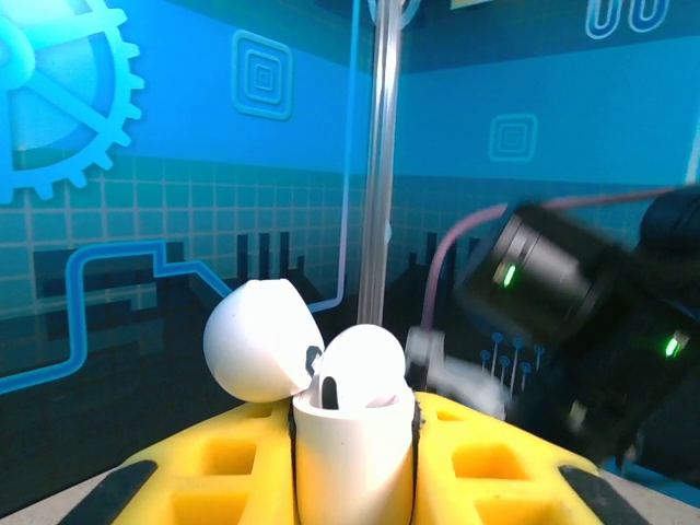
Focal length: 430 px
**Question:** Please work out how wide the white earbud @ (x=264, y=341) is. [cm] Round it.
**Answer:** 2 cm

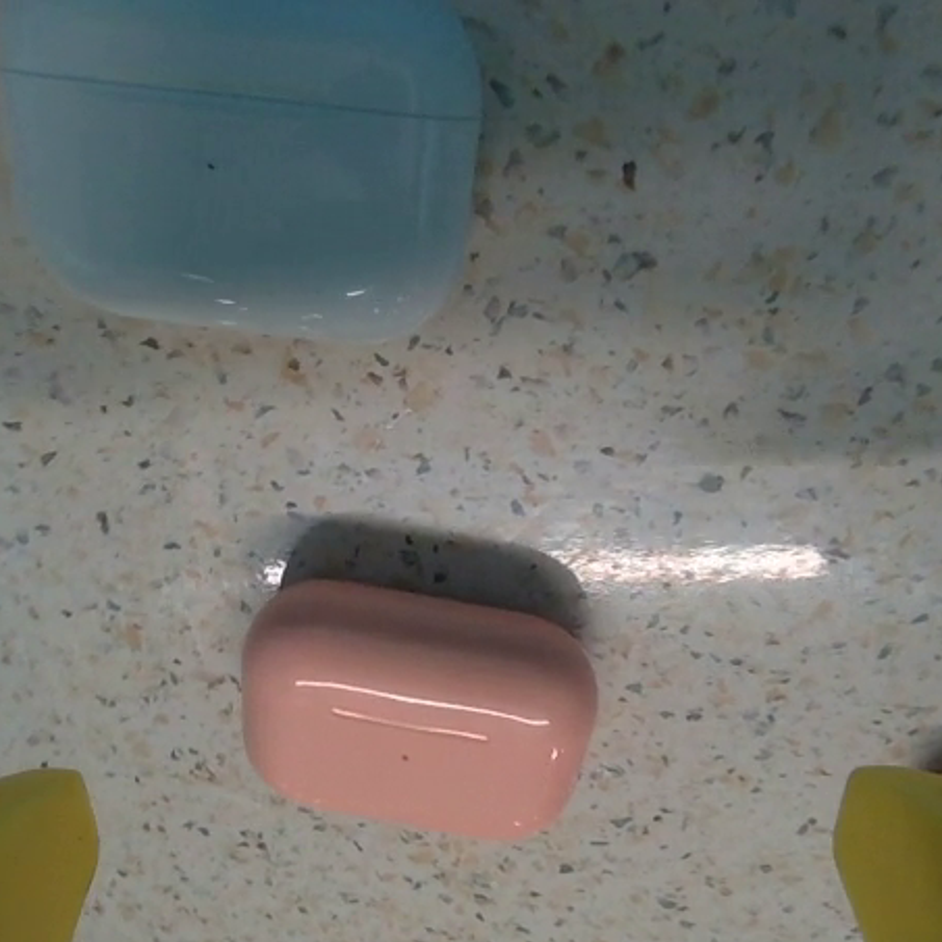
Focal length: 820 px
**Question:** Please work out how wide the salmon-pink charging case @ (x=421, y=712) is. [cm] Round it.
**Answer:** 4 cm

